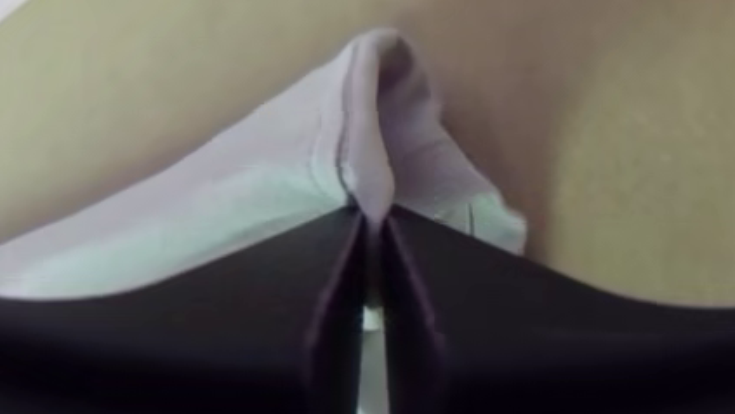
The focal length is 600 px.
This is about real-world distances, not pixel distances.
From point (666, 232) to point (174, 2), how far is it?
0.681 ft

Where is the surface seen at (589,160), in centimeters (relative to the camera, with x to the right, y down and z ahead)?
(6.2, -1.1, 16.0)

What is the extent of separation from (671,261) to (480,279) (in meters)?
0.11

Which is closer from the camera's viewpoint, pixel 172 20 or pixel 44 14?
pixel 172 20

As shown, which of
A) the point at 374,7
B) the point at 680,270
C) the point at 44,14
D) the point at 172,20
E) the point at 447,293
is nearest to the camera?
the point at 447,293

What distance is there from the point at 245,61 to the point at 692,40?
154mm

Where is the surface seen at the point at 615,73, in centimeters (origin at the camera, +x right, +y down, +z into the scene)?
(7.1, -3.6, 15.8)

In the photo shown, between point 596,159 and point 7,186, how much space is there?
0.901ft

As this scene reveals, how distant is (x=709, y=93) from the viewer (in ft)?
0.48

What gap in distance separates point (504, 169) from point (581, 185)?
2.3 cm

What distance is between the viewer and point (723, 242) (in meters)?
0.14

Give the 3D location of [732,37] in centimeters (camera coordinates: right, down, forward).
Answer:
(10.5, -4.3, 14.3)

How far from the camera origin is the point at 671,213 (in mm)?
148

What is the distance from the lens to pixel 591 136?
0.16 m

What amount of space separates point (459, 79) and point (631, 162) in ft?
0.19

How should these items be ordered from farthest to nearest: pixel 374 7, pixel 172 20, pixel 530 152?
pixel 172 20, pixel 374 7, pixel 530 152

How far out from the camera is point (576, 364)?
3.9 centimetres

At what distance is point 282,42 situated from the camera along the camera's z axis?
208 millimetres

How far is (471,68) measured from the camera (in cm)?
17.7

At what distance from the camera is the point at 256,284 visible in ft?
0.22

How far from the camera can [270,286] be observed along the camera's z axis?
65mm

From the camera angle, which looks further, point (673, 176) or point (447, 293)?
point (673, 176)

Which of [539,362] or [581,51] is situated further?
[581,51]
